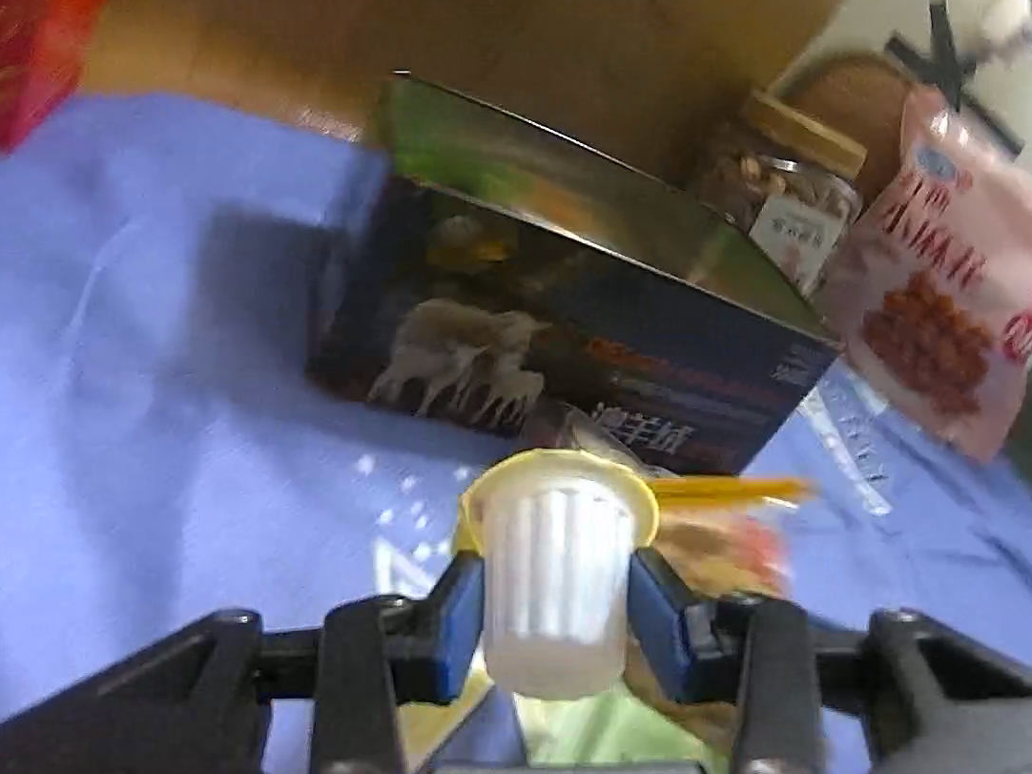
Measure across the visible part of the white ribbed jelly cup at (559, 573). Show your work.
True size ~ 5.1 cm
Endpoints: (559, 449), (559, 700)
Apparent size = 700 - 449 = 251 px
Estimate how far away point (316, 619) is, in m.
0.17
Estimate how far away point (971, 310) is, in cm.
47.3
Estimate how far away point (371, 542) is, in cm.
19.7
